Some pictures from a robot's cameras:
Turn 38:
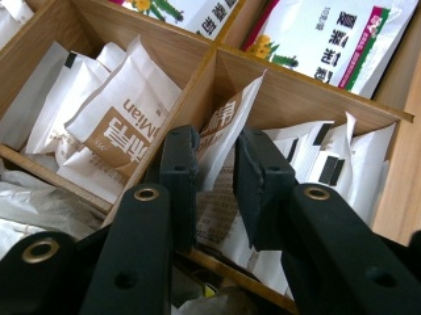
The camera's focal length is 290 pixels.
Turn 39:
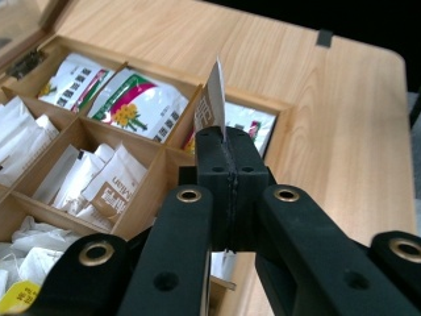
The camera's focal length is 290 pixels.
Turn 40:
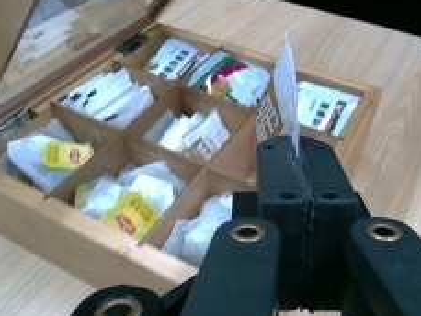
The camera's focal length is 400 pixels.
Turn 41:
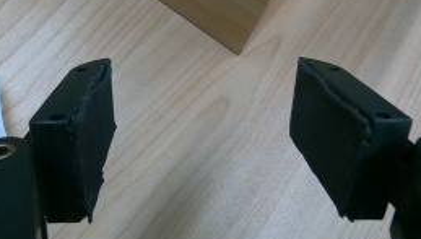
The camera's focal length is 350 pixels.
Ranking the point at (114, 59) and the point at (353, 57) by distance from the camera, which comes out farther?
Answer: The point at (353, 57)
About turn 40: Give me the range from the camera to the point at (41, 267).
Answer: Approximately 30.1 centimetres
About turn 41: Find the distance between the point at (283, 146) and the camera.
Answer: Approximately 16.2 centimetres
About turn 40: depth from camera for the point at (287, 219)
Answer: Approximately 8.0 centimetres
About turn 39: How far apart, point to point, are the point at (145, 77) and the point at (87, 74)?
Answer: Approximately 4.9 centimetres
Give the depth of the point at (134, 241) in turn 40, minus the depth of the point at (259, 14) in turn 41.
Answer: 7.7 centimetres
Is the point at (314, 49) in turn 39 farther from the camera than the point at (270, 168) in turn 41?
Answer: Yes
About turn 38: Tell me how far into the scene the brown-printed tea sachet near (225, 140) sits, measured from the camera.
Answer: Approximately 9.2 centimetres
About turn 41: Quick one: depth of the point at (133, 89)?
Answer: Approximately 15.5 centimetres
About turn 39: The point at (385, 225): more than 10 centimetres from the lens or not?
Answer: Yes
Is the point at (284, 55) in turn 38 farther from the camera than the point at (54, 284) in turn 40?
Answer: No
